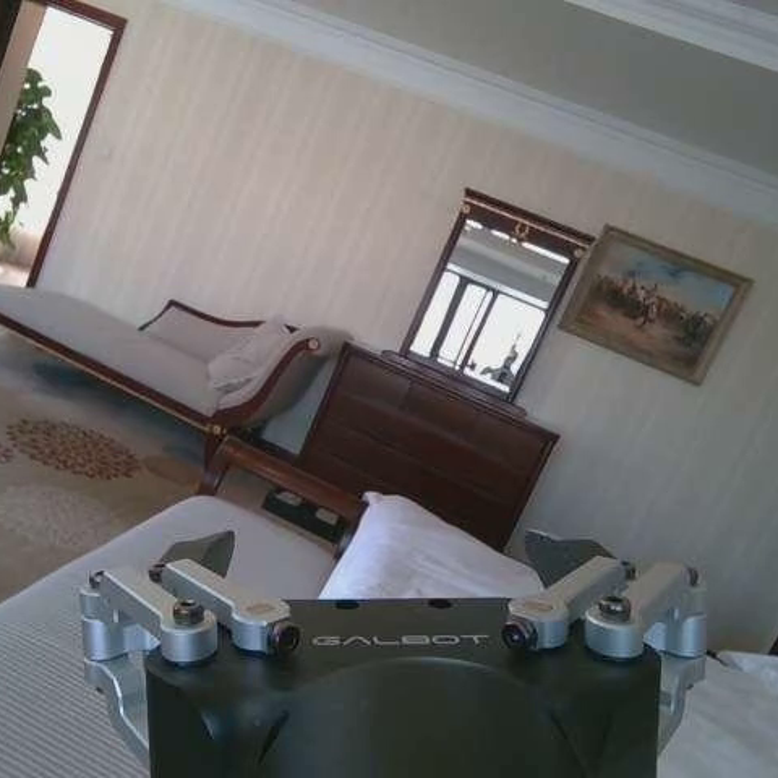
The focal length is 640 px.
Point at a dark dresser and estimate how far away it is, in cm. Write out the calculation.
Pixel: (399, 428)
Edges: (322, 401), (530, 489)
Size in the image = √((530 − 322)² + (489 − 401)²) = 226 px
True size ≈ 113.2 cm
Distance from the camera = focal length × true size / size in the image = 640 × 113.2 / 226 = 320.6 cm
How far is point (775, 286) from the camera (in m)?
3.324
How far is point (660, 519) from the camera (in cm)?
351.0
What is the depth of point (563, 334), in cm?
354.1
